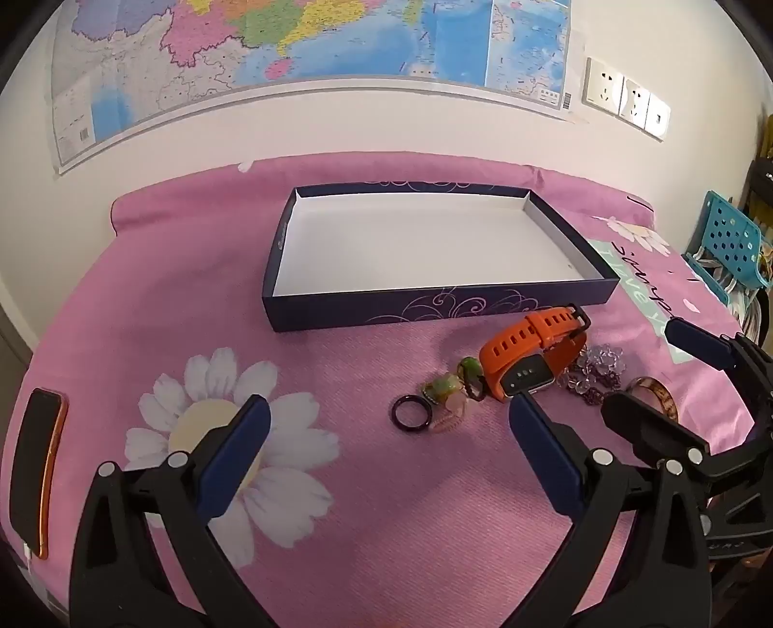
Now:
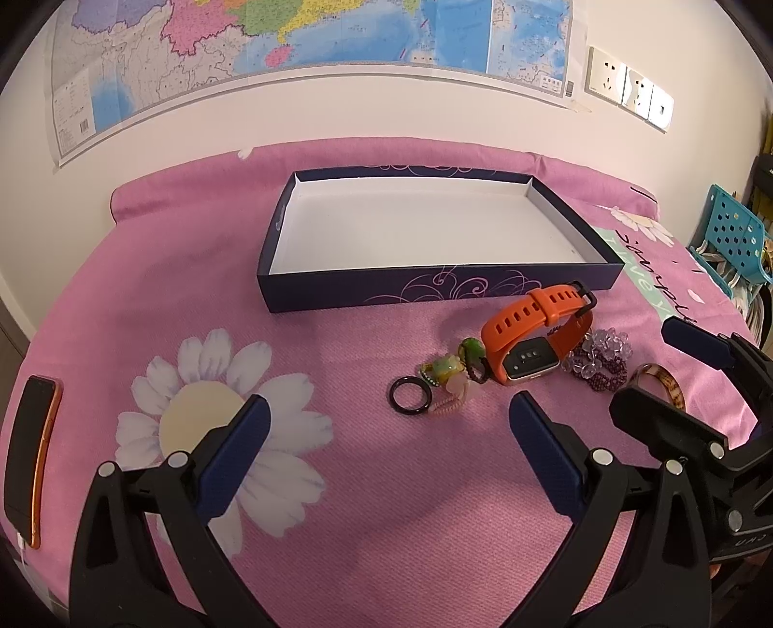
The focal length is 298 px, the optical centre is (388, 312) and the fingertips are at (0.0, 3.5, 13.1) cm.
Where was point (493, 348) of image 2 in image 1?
[490, 370]
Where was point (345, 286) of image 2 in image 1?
[347, 307]
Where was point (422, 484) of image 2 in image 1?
[424, 497]
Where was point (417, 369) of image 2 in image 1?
[418, 387]
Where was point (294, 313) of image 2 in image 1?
[299, 333]
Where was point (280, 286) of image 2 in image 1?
[285, 307]
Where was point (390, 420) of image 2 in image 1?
[392, 436]
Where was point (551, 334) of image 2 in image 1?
[547, 351]
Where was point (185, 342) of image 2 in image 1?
[191, 360]
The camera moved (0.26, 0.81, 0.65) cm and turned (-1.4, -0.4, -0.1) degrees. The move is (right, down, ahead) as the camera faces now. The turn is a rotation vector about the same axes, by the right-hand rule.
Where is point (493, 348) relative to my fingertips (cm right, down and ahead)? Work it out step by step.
Match in image 1: (490, 370)
Lens distortion: too large to triangulate
Estimated depth: about 13.2 cm
Right of the camera: about 4.9 cm
Down from the camera: about 1.7 cm
Offset = (right, down, depth) - fingertips = (4.9, 1.7, 13.2) - (0.0, 3.5, 13.1) = (4.9, -1.8, 0.1) cm
Between the fingers? maybe
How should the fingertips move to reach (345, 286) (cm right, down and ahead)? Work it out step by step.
Match in image 1: (347, 307)
Lens distortion: small
With the camera's turn undone = (347, 307) rotated by (1.4, 0.4, 0.1) degrees = (349, 300)
Shift in y = 300 - 286 = 14 px
Pixels from centre = 300 - 312 = -12 px
Depth = (focal length * move down - pixels from centre * move ahead) / shift = (298 * 0.81 - (-12) * 0.65) / 14 = (241.38 - (-7.8)) / 14 = 249.18 / 14 = 17.8 cm
Right of the camera = (x - centre x) * depth / focal length = (345 - 388) * 17.8 / 298 = -2.6 cm
Down from the camera = (y - centre y) * depth / focal length = (286 - 312) * 17.8 / 298 = -1.6 cm
Offset = (right, down, depth) - fingertips = (-2.6, -1.6, 17.8) - (0.0, 3.5, 13.1) = (-2.6, -5.1, 4.7) cm
Between the fingers? no
